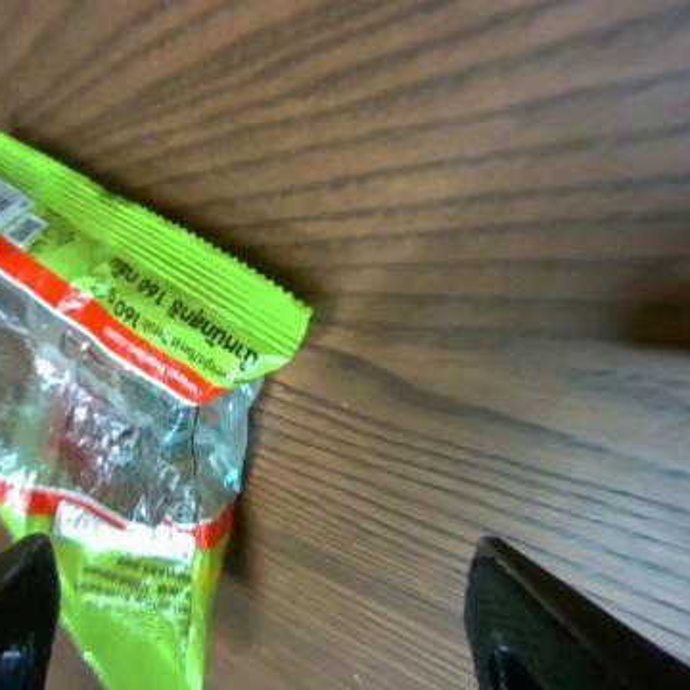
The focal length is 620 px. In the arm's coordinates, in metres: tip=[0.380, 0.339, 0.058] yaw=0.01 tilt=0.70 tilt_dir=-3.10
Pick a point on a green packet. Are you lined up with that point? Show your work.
Green packet: at (114, 334)
Spot straight below the gripper: (448, 400)
Gap right in the image: about -0.080 m
Gap up in the image: about 0.004 m
Image right, in the arm's axes = (cos(yaw), sin(yaw)) = (cos(0.01), sin(0.01)) = (1.000, 0.010)
Image up, in the arm's axes = (-sin(yaw), cos(yaw)) = (-0.010, 1.000)
Move = gap right * image right + gap up * image up = -0.080 * (1.000, 0.010) + 0.004 * (-0.010, 1.000) = (-0.080, 0.003) m
New position = tip + move = (0.380, 0.339) + (-0.080, 0.003) = (0.300, 0.342) m
Distance to move = sqrt((-0.080)^2 + 0.003^2) = 0.080 m
Lined up (within 0.02 m)? 0.080 >= 0.02, so no
